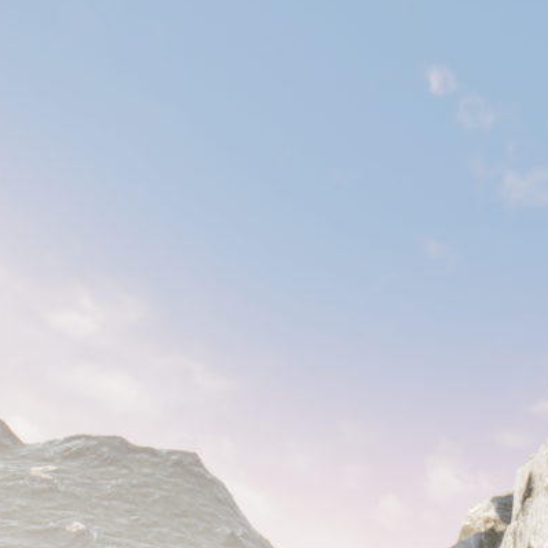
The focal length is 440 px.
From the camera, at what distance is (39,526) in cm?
7001

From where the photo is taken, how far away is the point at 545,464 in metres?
18.6

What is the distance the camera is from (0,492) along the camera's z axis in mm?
79802

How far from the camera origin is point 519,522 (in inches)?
722

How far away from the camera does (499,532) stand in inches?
846

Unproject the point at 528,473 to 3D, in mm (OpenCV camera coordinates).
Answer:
(13754, 10824, 21358)

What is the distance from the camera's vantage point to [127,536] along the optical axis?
77.7 m

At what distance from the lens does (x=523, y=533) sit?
56.6 feet

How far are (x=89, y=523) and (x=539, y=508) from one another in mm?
81836

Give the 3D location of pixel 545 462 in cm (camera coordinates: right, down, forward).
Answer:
(1290, 897, 1870)

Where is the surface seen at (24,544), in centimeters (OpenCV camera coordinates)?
(-3450, 3830, 6100)

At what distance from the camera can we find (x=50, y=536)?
67.9 metres

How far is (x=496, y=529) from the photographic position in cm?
2169
